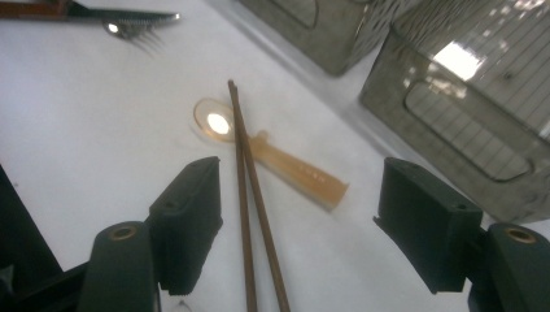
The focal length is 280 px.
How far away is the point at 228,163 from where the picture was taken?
216 mm

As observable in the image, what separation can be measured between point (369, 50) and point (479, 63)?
0.110 metres

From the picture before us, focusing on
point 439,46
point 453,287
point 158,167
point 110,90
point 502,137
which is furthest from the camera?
point 439,46

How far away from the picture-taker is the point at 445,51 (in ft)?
0.888

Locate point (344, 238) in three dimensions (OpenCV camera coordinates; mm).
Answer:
(49, 58, 197)

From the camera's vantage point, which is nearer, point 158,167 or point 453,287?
point 453,287

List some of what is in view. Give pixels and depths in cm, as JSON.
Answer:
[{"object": "spoon", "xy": [286, 161], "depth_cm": 20.9}, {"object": "chopsticks", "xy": [258, 195], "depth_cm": 20.3}]

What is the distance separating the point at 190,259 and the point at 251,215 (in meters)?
0.132

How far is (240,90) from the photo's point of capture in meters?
0.244

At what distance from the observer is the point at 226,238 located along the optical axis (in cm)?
19.4

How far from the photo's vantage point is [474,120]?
16.9cm

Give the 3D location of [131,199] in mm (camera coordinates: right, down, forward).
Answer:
(-103, 31, 202)

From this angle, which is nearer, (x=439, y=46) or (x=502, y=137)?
(x=502, y=137)

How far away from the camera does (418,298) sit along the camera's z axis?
0.604 ft

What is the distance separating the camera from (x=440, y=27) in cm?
26.7

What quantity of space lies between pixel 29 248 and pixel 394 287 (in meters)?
0.242

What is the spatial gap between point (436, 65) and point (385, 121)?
70mm

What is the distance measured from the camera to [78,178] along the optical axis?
0.206 m
